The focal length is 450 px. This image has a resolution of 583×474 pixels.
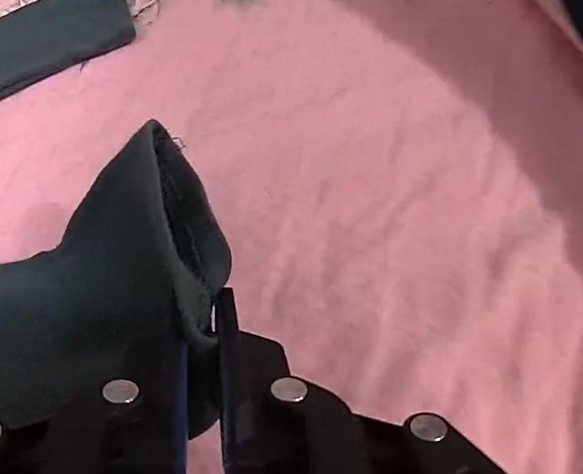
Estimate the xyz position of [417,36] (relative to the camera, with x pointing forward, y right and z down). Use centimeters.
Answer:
(31.9, 10.4, -15.1)

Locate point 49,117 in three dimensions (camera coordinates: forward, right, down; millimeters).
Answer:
(252, -153, -76)

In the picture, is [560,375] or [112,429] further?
[560,375]

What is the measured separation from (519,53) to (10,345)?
0.399 meters

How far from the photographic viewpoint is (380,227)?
0.754 ft

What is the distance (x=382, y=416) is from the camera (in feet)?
0.599

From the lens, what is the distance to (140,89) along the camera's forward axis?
263 mm

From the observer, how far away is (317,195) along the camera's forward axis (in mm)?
237

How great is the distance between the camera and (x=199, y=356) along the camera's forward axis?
96mm

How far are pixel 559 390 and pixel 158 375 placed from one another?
199 mm

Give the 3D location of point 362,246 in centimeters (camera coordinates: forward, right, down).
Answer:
(22.3, 3.5, 0.5)

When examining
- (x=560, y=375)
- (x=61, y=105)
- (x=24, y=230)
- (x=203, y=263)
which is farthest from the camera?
(x=61, y=105)

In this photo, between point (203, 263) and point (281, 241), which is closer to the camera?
point (203, 263)

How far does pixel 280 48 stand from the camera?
0.291 meters

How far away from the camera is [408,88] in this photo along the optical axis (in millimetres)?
289

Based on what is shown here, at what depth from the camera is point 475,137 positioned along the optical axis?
27.4 cm

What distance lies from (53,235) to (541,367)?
26.2cm

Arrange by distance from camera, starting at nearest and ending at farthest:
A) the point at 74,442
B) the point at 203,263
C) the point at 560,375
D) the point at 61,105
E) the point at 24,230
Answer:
the point at 74,442
the point at 203,263
the point at 560,375
the point at 24,230
the point at 61,105

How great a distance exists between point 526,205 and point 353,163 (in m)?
0.114

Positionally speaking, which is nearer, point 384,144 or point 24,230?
point 24,230

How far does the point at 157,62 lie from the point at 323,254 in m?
0.171

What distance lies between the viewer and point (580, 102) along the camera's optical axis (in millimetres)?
293

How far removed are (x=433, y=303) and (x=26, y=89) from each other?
0.950 ft
